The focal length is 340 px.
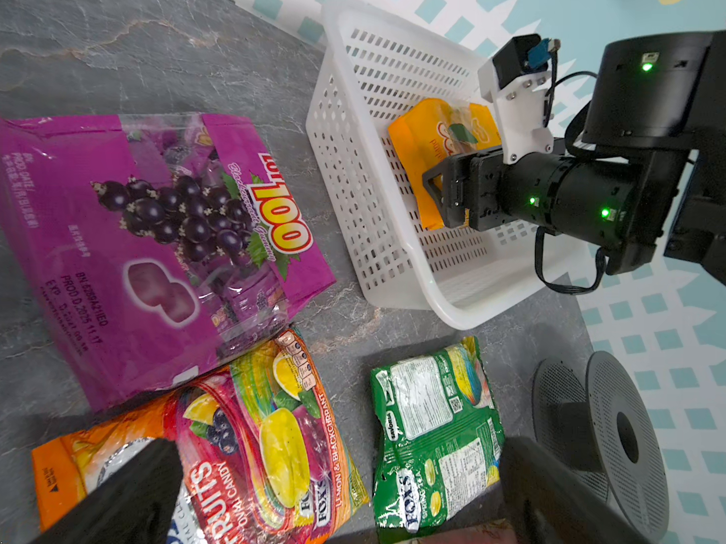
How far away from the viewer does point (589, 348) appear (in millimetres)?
634

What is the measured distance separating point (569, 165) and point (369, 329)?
208 mm

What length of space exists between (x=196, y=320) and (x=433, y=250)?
1.004 feet

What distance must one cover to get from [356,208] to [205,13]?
230mm

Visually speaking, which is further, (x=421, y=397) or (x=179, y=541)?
(x=421, y=397)

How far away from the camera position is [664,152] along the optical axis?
0.744ft

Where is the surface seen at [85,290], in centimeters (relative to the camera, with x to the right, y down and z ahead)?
(-12.3, 0.8, 13.9)

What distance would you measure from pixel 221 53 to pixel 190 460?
322 millimetres

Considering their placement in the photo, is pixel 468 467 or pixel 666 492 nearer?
pixel 468 467

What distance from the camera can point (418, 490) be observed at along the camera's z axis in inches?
11.02

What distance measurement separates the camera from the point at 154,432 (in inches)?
6.88

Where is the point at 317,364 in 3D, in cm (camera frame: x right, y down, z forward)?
(-3.8, 7.1, 27.4)

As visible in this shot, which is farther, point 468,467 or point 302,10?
point 302,10

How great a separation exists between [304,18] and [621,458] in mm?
622

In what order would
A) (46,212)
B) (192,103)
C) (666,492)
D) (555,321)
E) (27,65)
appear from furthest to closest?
(555,321), (666,492), (192,103), (27,65), (46,212)

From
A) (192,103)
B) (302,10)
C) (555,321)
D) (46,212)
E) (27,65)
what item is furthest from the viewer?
(555,321)

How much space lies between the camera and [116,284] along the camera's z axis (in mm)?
149

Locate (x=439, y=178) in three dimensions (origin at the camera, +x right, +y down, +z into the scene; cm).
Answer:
(8.2, -9.6, 37.3)

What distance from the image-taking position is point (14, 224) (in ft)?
0.44

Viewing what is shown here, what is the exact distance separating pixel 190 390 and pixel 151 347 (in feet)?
0.18

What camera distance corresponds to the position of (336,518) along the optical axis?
0.23 meters

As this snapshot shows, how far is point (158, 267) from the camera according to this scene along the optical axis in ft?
0.54

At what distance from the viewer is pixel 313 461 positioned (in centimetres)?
22.4
